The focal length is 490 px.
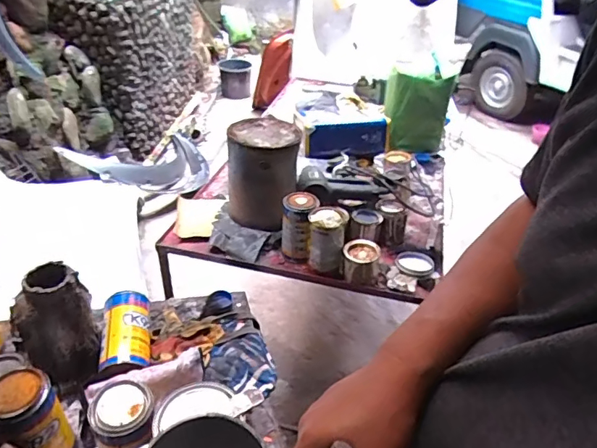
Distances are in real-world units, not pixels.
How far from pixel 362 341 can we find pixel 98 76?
187.2 centimetres

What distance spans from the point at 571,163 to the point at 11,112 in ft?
8.275

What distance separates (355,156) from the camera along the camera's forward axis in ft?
4.613

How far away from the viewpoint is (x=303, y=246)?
1024 millimetres

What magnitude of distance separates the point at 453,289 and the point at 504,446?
16.1cm

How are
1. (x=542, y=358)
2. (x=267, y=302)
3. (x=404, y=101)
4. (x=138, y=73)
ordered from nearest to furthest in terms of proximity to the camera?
(x=542, y=358)
(x=404, y=101)
(x=267, y=302)
(x=138, y=73)

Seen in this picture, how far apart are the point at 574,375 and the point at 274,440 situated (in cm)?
54.1

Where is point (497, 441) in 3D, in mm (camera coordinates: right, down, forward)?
(117, 128, 288)

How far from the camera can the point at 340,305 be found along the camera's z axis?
1949mm

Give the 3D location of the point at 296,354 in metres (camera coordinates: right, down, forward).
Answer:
(-0.006, 0.465, 1.747)

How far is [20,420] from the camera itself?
56.6 centimetres

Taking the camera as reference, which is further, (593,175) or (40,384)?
(40,384)

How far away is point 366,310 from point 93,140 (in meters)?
1.690

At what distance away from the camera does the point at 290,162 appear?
41.10 inches

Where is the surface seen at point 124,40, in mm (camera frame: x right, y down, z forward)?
(-892, -936, 2503)

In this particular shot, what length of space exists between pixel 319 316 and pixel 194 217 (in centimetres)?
92.1

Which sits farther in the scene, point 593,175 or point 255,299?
point 255,299

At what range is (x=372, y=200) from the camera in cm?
110.6

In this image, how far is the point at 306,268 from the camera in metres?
1.016

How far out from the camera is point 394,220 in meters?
1.086

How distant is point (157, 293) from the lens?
7.001 feet

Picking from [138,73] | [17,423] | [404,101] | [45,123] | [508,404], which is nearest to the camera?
[508,404]

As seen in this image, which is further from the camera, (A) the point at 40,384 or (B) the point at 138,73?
(B) the point at 138,73
